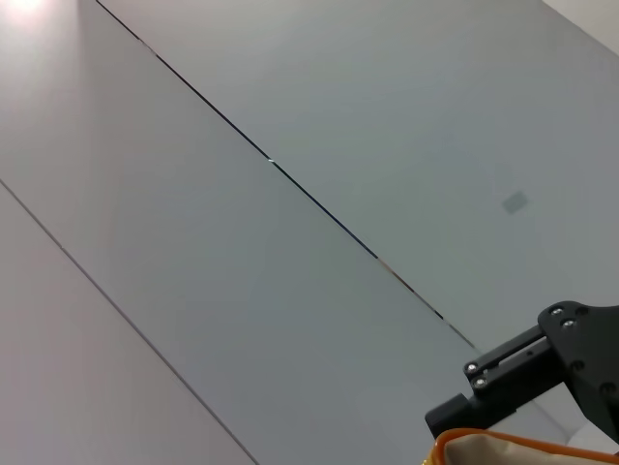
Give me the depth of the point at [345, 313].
703 millimeters
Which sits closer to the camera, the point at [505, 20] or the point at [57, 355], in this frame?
The point at [57, 355]
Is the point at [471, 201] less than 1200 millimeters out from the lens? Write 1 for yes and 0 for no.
1
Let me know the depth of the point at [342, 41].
778 millimeters
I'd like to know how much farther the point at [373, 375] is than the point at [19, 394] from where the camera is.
152 millimeters
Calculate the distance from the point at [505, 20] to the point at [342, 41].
201 millimeters
